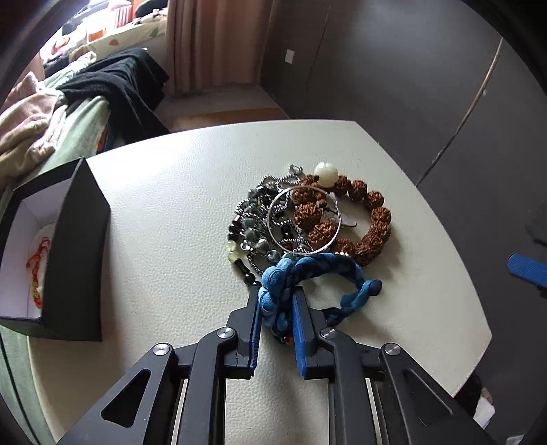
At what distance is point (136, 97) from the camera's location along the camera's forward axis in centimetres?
43.0

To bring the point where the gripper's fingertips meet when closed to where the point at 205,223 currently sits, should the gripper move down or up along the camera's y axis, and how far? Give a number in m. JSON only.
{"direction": "up", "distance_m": 0.046}

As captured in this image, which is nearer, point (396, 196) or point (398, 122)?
point (396, 196)

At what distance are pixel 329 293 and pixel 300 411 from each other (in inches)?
3.16

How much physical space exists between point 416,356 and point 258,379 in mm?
118

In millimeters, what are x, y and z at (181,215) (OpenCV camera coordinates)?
(-71, -17, 147)

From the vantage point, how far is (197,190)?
16.2 centimetres

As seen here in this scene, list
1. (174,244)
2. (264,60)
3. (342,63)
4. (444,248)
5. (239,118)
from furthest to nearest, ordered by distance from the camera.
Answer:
(264,60)
(239,118)
(342,63)
(444,248)
(174,244)

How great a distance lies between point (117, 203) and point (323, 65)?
0.96m

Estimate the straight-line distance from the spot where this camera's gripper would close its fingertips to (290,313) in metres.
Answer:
0.02

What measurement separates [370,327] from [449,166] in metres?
0.53

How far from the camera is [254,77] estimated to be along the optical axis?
121.2 centimetres

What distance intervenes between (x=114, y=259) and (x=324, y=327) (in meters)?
0.14

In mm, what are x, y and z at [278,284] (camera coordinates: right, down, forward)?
(2, 24, 107)

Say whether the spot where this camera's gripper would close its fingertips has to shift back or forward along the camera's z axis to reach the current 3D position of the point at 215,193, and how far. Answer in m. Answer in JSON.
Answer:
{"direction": "forward", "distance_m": 0.032}

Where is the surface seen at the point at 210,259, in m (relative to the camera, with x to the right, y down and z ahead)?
(-0.043, 0.014, 0.134)

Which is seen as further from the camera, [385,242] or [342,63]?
[342,63]

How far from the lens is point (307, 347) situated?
7.3 cm

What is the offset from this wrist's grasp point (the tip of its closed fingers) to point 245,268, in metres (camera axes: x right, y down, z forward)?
(-0.018, -0.015, 0.002)

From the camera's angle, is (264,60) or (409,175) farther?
(264,60)

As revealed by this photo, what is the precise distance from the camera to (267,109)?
1.11m

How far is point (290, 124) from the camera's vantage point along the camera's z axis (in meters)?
0.24

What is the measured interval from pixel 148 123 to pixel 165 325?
0.68m

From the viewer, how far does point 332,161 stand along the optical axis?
0.21 meters

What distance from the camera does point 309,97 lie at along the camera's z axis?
0.85m

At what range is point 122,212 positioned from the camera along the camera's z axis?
0.14m

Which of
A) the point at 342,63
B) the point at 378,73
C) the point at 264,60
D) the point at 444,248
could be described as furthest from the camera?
the point at 264,60
